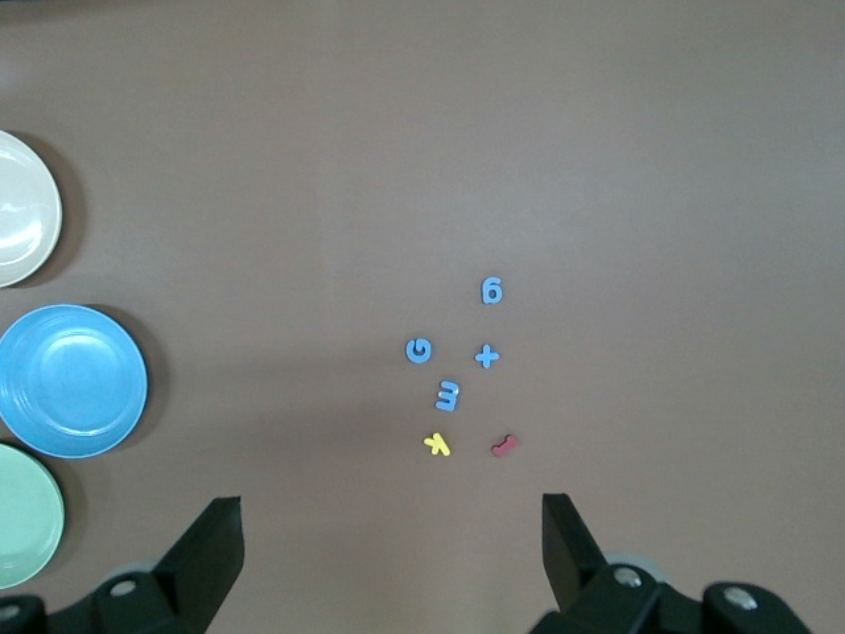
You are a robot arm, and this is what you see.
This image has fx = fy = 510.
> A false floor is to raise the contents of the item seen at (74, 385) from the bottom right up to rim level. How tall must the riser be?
1.8cm.
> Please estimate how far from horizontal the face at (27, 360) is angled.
20°.
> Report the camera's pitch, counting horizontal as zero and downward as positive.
85°.
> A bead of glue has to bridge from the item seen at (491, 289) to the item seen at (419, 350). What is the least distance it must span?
8.6cm.
